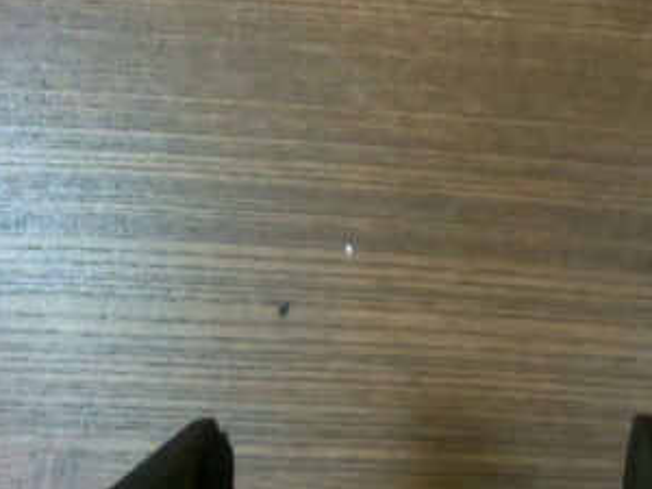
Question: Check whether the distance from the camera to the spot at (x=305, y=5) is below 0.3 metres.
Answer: Yes.

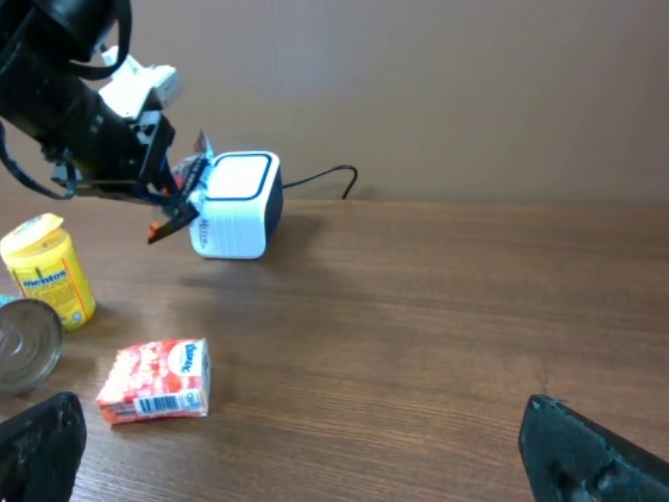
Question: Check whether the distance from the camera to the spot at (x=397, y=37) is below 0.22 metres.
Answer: No.

